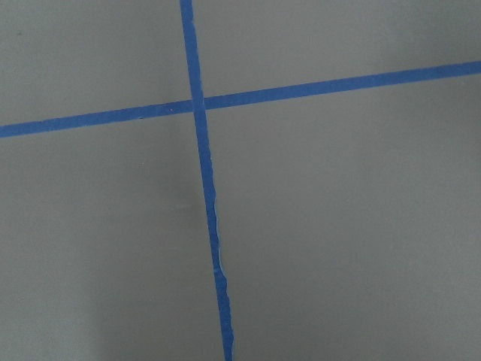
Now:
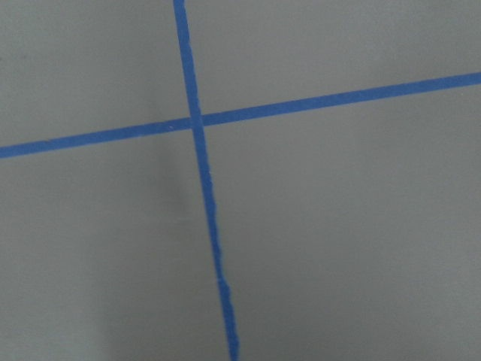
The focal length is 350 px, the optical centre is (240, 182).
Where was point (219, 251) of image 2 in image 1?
[219, 241]
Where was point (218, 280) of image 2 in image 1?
[216, 271]
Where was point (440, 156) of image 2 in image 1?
[455, 147]
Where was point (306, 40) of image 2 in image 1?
[316, 21]
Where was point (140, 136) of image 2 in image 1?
[138, 118]
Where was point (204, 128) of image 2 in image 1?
[206, 111]
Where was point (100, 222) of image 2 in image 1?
[95, 207]
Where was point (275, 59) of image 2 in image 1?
[283, 40]
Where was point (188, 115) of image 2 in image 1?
[190, 97]
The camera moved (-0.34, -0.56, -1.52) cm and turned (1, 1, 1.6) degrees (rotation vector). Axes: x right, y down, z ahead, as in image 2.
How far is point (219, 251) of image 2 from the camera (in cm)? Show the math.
Same point in image 1: (219, 241)
Lens distortion: small
Corrected for the turn = (219, 241) rotated by (-1, -1, -1.6) degrees = (215, 248)
Disparity in x = 215 - 219 = -4 px, too small to triangulate
Depth by eye ≈ 31.7 cm
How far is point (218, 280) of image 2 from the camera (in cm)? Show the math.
Same point in image 1: (216, 271)
Lens distortion: small
Corrected for the turn = (216, 271) rotated by (-1, -1, -1.6) degrees = (212, 278)
Disparity in x = 212 - 218 = -6 px, too small to triangulate
Depth by eye ≈ 31.9 cm
